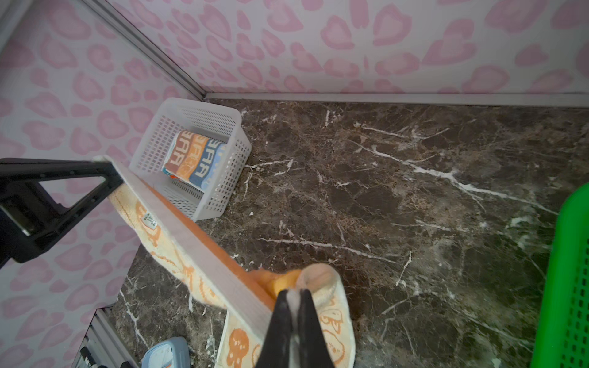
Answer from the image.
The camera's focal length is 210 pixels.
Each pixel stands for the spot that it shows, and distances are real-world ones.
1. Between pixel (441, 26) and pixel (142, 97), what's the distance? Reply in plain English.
The estimated distance from pixel (142, 97) to pixel (441, 26) is 0.746 m.
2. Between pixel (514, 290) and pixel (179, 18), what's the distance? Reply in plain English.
The estimated distance from pixel (179, 18) to pixel (514, 290) is 0.756 m.
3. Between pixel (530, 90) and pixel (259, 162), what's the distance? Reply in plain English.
The estimated distance from pixel (259, 162) to pixel (530, 90) is 0.509 m.
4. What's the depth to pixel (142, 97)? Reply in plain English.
The range from the camera to pixel (142, 97) is 0.624 m.
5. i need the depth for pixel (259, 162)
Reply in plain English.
From where the picture was taken, pixel (259, 162) is about 0.520 m away.
